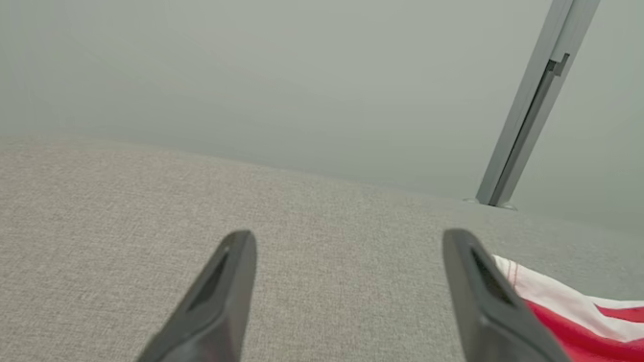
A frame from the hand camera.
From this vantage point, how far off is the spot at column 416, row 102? I'd say 73.2 centimetres.
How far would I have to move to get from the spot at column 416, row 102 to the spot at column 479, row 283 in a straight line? Just about 67.5 centimetres.
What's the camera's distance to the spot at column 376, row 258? That's 35.2 centimetres.
